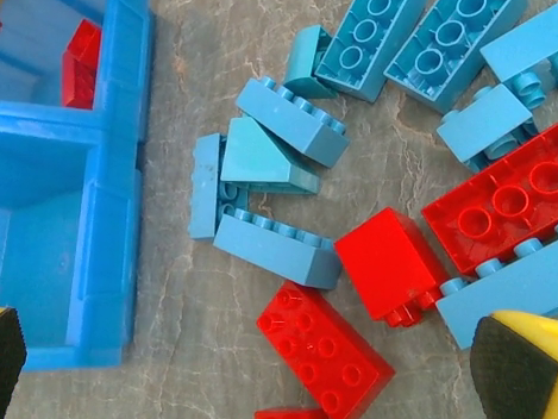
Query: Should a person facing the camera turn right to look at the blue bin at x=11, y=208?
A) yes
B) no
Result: A
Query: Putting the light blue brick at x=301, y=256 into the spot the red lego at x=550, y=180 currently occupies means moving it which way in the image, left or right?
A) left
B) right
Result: B
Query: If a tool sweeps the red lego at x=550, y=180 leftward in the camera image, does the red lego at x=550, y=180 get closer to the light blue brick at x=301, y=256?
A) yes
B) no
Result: A
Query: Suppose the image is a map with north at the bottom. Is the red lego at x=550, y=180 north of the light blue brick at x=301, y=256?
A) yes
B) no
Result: B
